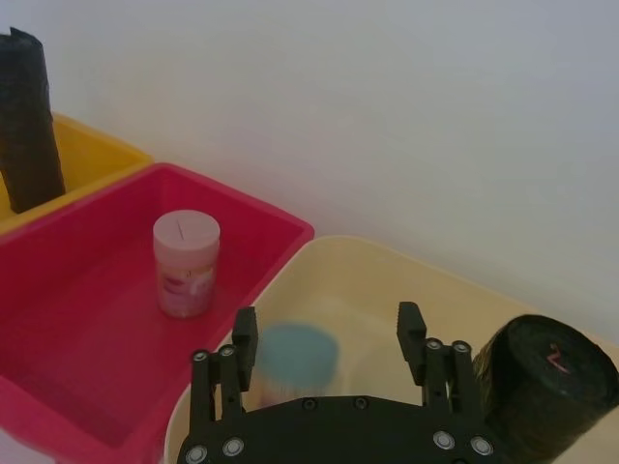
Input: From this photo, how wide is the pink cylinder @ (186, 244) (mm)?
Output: 42
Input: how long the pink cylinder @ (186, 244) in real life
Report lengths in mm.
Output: 91
